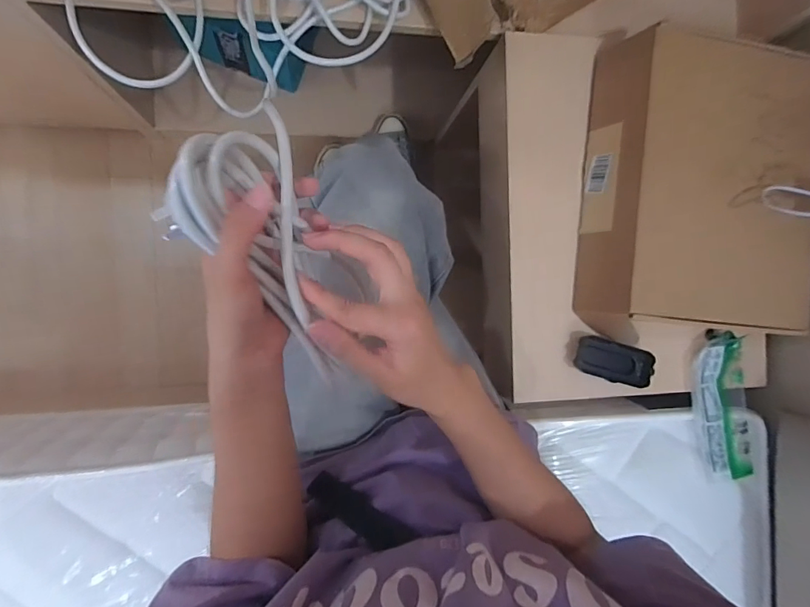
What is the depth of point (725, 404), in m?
0.623
